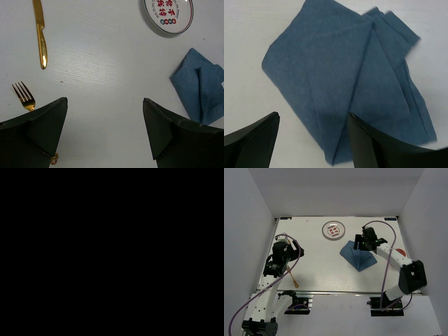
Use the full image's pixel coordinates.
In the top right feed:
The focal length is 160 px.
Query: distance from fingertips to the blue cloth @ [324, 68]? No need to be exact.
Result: 0.09 m
